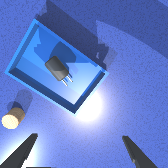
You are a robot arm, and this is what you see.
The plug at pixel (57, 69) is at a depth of 22.5 centimeters.
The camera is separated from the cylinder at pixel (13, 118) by 24.3 centimeters.
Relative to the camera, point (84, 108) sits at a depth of 27.9 centimeters.
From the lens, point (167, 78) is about 26.8 centimeters away.
